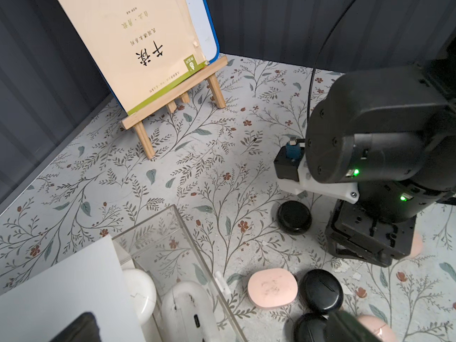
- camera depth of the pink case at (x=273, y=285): 278 millimetres.
